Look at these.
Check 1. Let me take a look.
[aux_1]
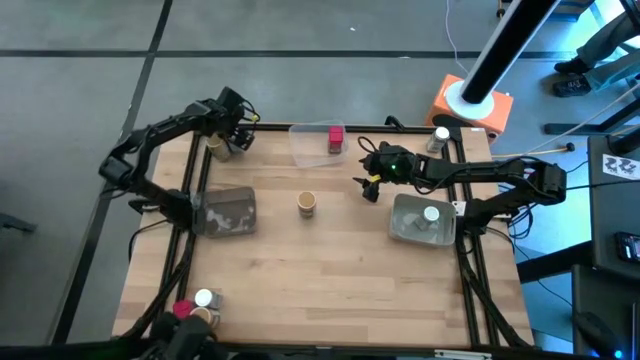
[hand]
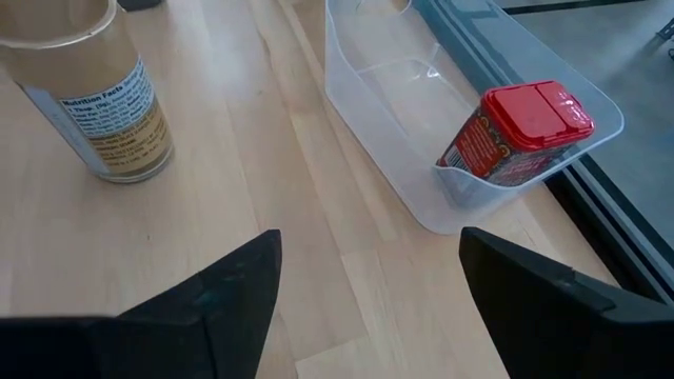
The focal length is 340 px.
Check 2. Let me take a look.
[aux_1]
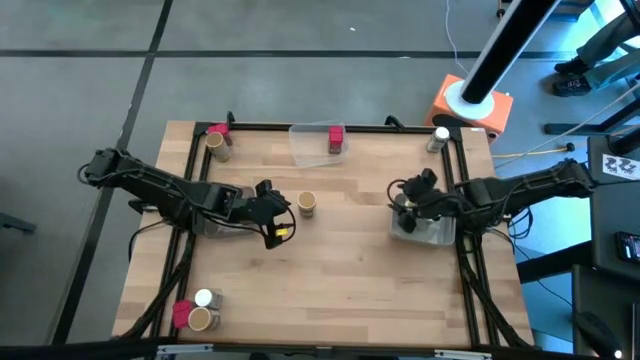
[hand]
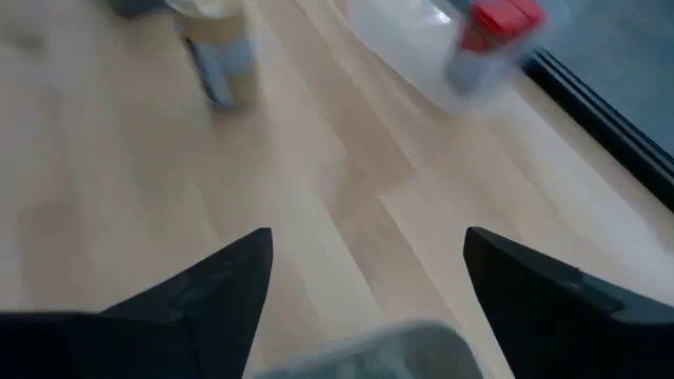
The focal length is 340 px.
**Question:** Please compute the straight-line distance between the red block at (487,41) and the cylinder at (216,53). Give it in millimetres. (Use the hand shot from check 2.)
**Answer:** 240

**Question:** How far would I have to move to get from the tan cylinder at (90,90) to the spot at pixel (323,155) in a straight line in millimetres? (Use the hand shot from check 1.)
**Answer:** 156

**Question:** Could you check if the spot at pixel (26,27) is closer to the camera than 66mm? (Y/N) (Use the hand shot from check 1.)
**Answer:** N

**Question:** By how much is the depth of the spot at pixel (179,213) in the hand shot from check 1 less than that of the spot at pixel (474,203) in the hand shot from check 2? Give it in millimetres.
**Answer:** 83

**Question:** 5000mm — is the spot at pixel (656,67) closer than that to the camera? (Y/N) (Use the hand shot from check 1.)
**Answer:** Y

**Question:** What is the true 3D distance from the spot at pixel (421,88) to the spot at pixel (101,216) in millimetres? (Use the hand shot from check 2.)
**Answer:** 333

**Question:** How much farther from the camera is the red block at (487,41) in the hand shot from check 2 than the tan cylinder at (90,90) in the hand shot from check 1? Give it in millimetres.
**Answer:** 149

